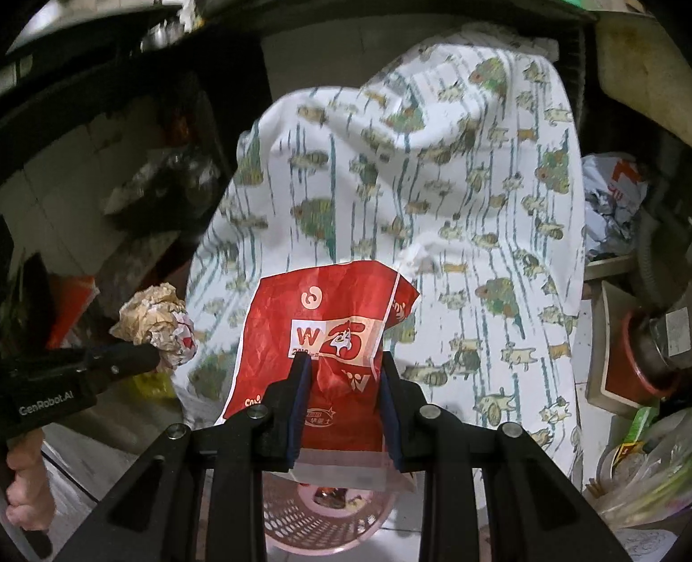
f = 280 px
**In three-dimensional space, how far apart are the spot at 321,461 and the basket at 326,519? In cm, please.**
49.4 cm

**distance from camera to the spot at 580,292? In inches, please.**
13.3 in

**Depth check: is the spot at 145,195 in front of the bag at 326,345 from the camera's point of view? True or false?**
false

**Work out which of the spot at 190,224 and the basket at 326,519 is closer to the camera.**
the basket at 326,519

